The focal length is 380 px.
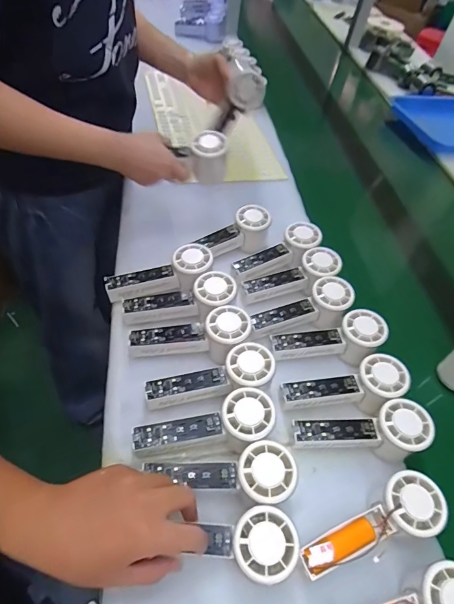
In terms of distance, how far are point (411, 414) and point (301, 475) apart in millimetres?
140

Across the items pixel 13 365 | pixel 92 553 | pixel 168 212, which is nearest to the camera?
pixel 92 553

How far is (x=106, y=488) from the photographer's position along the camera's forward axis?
30.6cm

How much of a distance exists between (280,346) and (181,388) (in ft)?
0.46

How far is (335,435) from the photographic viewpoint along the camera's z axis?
42.9cm

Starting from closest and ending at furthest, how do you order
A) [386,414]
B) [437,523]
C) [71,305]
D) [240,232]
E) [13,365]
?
[437,523]
[386,414]
[240,232]
[71,305]
[13,365]

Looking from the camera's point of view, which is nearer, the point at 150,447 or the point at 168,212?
the point at 150,447

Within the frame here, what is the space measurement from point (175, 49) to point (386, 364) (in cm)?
61.5

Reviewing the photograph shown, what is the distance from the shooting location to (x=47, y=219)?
24.71 inches

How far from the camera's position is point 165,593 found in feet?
1.16

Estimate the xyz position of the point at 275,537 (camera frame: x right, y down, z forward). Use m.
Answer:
(0.042, 0.206, 0.336)

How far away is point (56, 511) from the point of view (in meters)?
0.30

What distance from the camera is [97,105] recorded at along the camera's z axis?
57.2cm

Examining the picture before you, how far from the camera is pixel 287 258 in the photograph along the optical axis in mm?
599

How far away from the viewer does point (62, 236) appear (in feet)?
2.22

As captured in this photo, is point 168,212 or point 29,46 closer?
point 29,46

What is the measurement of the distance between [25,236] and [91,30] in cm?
34.8

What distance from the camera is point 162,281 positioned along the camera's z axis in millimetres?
538

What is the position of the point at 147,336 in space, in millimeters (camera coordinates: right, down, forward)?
(-97, 42, 474)

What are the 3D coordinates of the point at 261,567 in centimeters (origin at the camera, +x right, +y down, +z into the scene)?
(2.9, 22.5, 32.5)

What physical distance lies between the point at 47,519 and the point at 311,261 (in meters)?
0.45

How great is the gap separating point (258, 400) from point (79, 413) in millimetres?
893

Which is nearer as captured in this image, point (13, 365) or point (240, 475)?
point (240, 475)
